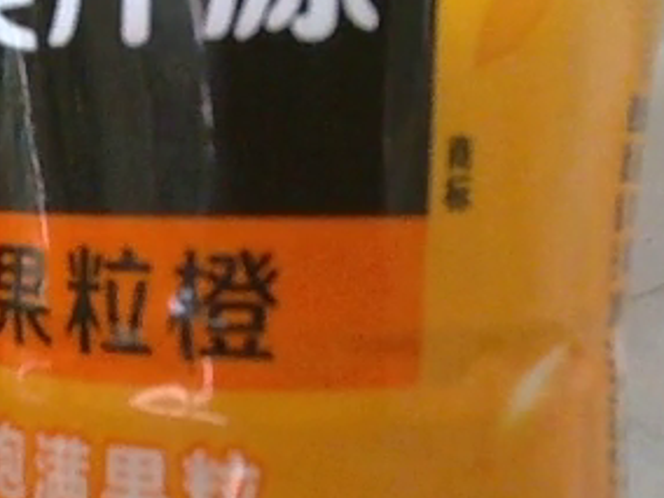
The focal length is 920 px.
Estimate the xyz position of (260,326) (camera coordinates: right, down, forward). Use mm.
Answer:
(-4, 4, 51)

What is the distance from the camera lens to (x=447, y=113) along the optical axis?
2.06 inches

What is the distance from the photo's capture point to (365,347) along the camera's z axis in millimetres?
52

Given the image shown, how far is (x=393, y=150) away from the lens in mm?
52

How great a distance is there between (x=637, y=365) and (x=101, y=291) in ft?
1.228

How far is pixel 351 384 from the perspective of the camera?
0.168ft

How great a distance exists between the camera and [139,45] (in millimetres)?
50

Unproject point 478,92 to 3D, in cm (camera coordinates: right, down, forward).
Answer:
(0.8, -0.9, 5.3)

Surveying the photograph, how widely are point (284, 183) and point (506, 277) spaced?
14 mm

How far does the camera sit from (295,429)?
0.051m

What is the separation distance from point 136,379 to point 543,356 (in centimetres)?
2.4

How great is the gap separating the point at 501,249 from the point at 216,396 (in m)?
0.018

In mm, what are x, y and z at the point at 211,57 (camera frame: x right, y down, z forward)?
(-7, -11, 50)

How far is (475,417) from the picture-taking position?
54mm

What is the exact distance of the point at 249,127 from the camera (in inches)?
1.97

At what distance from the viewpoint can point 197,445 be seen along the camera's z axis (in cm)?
5.0
